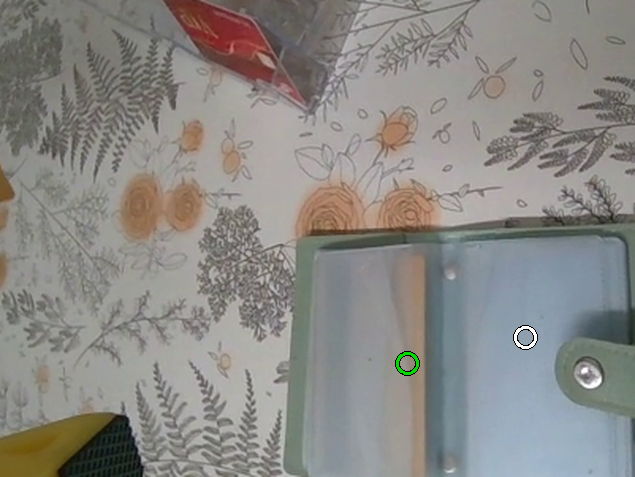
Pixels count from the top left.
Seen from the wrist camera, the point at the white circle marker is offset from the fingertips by 0.042 metres right.
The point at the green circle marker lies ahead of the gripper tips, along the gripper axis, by 0.117 metres.
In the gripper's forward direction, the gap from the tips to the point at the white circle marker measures 0.105 metres.
